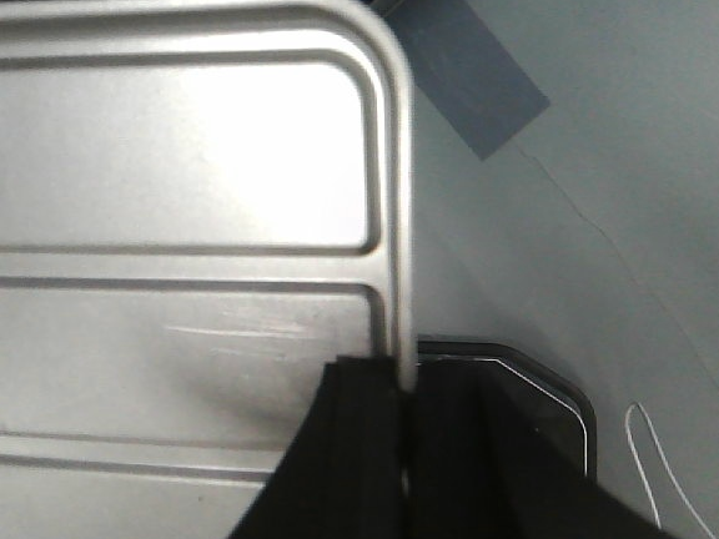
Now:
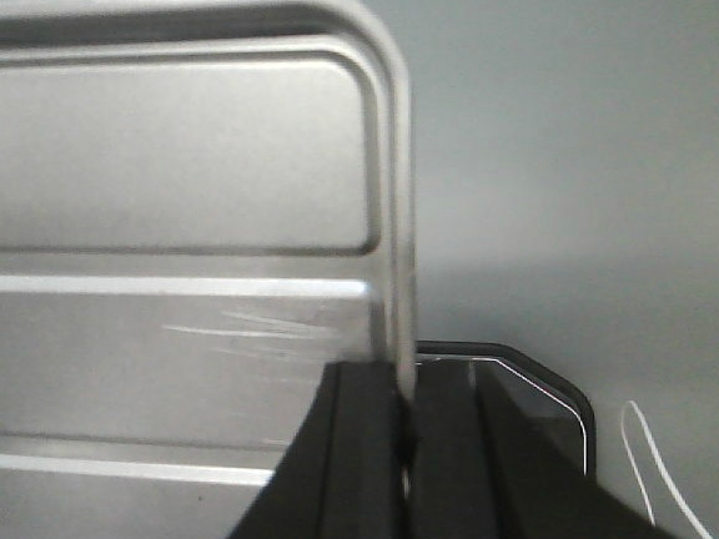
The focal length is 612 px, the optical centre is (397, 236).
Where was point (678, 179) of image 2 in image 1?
[678, 179]
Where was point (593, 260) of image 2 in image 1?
[593, 259]
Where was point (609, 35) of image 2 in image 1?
[610, 36]
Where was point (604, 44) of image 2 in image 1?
[605, 45]
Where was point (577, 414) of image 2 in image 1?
[578, 415]
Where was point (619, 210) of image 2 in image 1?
[619, 209]
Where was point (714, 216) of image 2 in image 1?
[714, 216]
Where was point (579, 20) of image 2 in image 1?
[580, 21]
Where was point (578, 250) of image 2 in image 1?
[579, 249]
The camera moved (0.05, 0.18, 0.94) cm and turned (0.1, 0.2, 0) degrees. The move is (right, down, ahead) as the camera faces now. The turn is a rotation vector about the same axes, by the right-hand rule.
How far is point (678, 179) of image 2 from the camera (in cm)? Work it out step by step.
In image 1: (678, 179)
Lens distortion: small
Corrected for the turn = (678, 179) rotated by (-0.1, -0.2, 0) degrees = (675, 180)
Parallax in x = 675 - 678 = -3 px, too small to triangulate
Depth ≈ 89.8 cm
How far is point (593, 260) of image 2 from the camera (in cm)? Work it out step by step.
In image 1: (593, 259)
Lens distortion: small
Corrected for the turn = (593, 259) rotated by (-0.1, -0.2, 0) degrees = (591, 260)
Parallax in x = 591 - 593 = -2 px, too small to triangulate
Depth ≈ 91.1 cm
